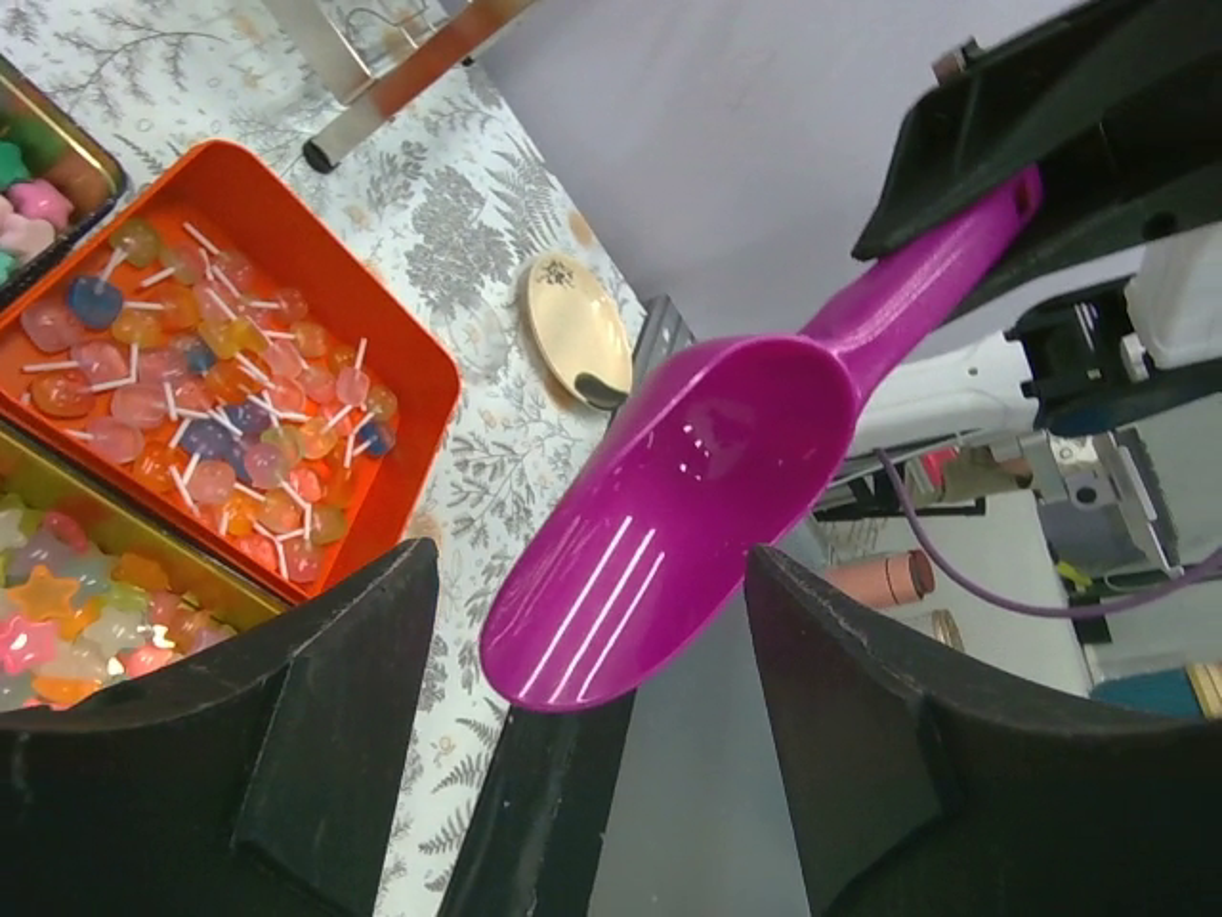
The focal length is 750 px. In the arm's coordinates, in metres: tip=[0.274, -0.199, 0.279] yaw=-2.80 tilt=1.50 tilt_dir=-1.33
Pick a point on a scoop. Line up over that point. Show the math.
Scoop: at (732, 438)
Where the gripper would land: (49, 732)
Error right in the picture ≈ 0.053 m
Error up in the picture ≈ 0.054 m
Picture right, in the arm's axes = (cos(yaw), sin(yaw)) = (cos(-2.80), sin(-2.80)) = (-0.942, -0.335)
Picture up, in the arm's axes = (-sin(yaw), cos(yaw)) = (0.335, -0.942)
Move = error right × picture right + error up × picture up = 0.053 × (-0.942, -0.335) + 0.054 × (0.335, -0.942) = (-0.032, -0.069) m
New position = tip + move = (0.274, -0.199) + (-0.032, -0.069) = (0.242, -0.268) m
Length of the move = √((-0.032)² + (-0.069)²) = 0.076 m
Lined up before the move (within 0.02 m)? 0.076 ≥ 0.02, so no
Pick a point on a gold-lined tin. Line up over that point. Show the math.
Gold-lined tin: at (31, 472)
Where the gripper would land: (49, 732)
Error right in the picture ≈ -0.049 m
Error up in the picture ≈ 0.079 m
Picture right, in the arm's axes = (cos(yaw), sin(yaw)) = (cos(-2.80), sin(-2.80)) = (-0.942, -0.335)
Picture up, in the arm's axes = (-sin(yaw), cos(yaw)) = (0.335, -0.942)
Move = error right × picture right + error up × picture up = -0.049 × (-0.942, -0.335) + 0.079 × (0.335, -0.942) = (0.073, -0.058) m
New position = tip + move = (0.274, -0.199) + (0.073, -0.058) = (0.347, -0.257) m
Length of the move = √(0.073² + (-0.058)²) = 0.093 m
Lined up before the move (within 0.02 m)? 0.093 ≥ 0.02, so no
